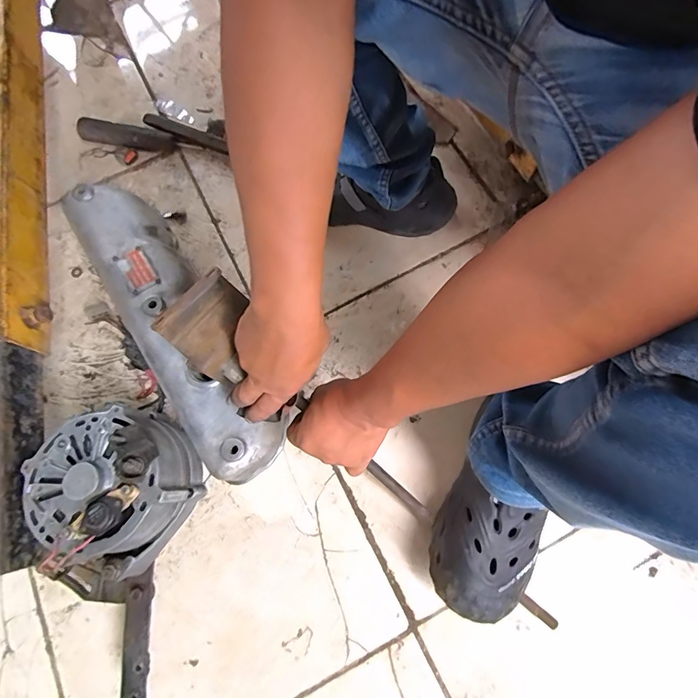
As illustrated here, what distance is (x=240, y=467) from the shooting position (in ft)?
1.62

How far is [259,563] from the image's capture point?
52.4cm

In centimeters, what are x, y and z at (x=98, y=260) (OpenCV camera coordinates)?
(-33.3, -11.8, 56.3)

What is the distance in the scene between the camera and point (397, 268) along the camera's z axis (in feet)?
2.06

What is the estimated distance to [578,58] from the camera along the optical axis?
27.8 cm

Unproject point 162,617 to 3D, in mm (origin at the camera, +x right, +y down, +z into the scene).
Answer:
(-221, 319, 511)

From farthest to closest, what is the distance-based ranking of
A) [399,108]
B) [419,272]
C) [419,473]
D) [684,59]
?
[419,272], [419,473], [399,108], [684,59]

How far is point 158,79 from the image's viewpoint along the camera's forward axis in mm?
739

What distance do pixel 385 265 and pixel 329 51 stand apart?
398mm

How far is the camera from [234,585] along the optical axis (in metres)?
0.52

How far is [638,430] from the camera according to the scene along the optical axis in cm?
22.5

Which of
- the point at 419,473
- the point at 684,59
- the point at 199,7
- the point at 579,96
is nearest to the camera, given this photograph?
the point at 684,59

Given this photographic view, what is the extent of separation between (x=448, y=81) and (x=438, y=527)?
1.513 feet

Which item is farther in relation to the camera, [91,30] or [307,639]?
[91,30]

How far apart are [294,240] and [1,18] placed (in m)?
0.65

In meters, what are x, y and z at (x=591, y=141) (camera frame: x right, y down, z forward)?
(0.154, -0.132, 0.265)

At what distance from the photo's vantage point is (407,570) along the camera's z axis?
0.51 meters

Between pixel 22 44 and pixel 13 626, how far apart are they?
765 millimetres

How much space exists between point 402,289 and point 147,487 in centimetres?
40.7

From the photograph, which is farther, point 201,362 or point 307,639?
point 307,639

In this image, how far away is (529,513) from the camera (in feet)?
1.46

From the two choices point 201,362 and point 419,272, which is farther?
point 419,272

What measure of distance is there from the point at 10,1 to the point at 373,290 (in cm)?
65.1
